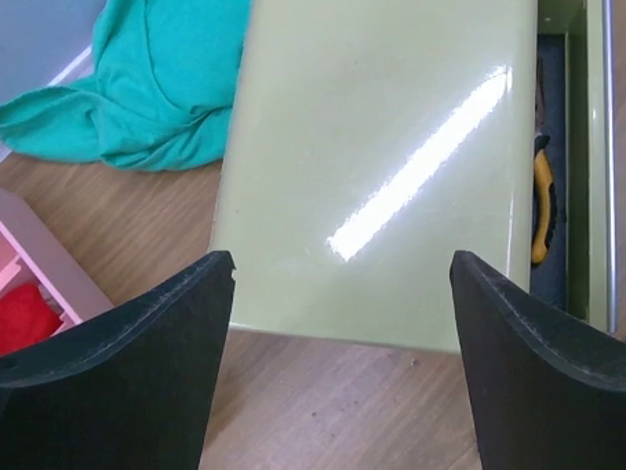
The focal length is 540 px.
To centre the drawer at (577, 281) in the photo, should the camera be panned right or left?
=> right
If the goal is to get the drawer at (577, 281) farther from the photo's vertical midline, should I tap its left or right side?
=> left
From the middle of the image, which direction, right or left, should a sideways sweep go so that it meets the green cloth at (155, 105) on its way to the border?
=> left
